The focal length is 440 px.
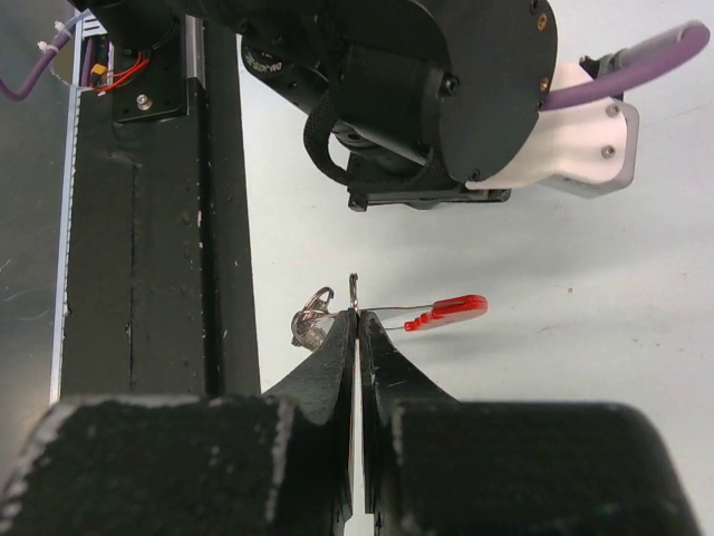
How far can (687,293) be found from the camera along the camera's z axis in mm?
328

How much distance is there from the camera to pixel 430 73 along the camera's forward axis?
124 mm

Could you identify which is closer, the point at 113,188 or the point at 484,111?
the point at 484,111

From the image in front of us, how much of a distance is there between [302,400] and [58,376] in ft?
1.198

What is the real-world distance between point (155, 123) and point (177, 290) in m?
0.169

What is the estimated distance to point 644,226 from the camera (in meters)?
0.345

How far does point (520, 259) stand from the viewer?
13.61 inches

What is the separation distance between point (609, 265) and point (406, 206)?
0.546ft

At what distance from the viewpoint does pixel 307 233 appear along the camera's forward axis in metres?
0.369

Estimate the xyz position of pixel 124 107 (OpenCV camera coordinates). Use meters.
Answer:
(-0.226, -0.155, 0.411)

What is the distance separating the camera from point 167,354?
1.132 ft

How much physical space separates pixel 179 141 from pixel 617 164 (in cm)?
36.0

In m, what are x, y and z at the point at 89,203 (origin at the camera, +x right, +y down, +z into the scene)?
(-0.245, -0.060, 0.390)

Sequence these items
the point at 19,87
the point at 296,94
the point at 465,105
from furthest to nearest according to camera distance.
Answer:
the point at 19,87 → the point at 296,94 → the point at 465,105

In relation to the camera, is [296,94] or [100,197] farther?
[100,197]

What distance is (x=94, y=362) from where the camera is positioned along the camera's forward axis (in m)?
0.348

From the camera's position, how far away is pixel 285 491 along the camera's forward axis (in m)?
0.036
